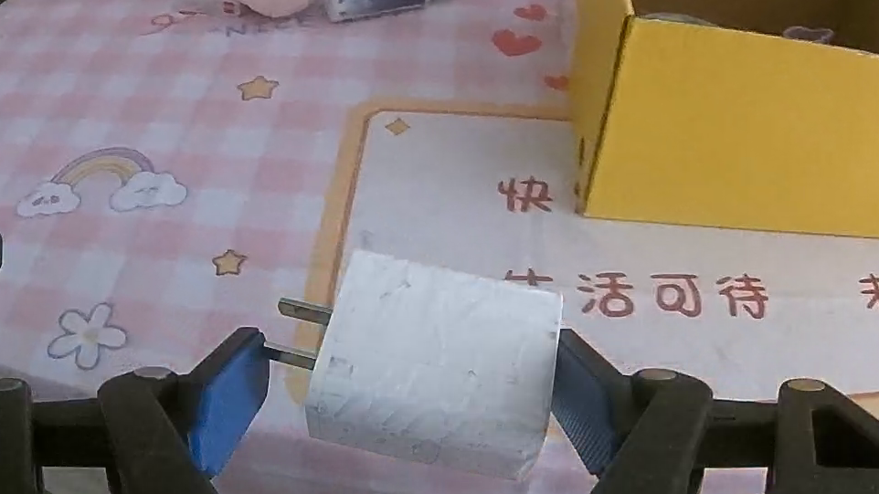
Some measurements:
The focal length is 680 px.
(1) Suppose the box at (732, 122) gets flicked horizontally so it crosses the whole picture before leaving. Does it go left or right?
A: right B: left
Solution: B
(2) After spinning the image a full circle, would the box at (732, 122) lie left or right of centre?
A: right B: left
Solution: A
